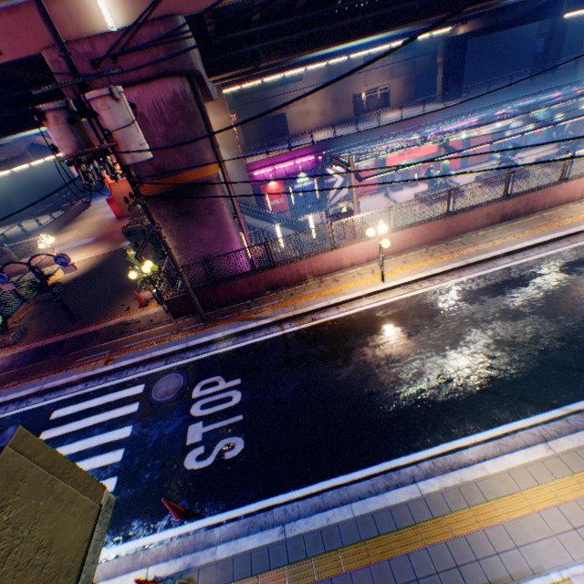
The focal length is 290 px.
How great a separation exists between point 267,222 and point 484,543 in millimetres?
24272

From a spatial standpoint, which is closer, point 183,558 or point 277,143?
point 183,558

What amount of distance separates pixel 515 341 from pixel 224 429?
27.7ft

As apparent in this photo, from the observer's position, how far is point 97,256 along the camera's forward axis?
20578 mm

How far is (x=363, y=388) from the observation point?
316 inches

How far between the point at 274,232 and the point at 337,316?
1729 cm

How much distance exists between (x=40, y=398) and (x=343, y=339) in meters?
11.1

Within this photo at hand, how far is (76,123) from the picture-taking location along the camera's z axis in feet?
22.6

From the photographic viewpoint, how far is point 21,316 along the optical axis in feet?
51.1

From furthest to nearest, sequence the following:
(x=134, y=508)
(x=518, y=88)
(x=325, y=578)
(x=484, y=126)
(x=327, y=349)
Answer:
(x=518, y=88), (x=484, y=126), (x=327, y=349), (x=134, y=508), (x=325, y=578)

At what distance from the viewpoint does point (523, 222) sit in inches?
492

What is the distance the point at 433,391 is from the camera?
7531mm

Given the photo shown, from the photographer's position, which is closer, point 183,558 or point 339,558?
point 339,558

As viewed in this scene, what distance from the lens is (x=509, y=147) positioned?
115 feet

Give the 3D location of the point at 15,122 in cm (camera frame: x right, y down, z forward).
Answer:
(-1184, -724, 1248)

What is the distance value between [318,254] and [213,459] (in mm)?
7960

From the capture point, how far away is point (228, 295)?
12.2 meters

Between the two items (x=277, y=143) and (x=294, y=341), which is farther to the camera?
(x=277, y=143)

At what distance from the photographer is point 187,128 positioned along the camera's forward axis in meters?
10.2

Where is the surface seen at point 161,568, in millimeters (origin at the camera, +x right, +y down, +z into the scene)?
(-2515, 5340, 5648)

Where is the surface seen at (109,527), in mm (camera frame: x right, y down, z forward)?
(-4133, 5355, 6629)

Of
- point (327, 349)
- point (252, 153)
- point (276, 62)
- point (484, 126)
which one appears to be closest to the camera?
point (327, 349)

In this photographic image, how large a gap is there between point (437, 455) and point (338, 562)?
288 centimetres
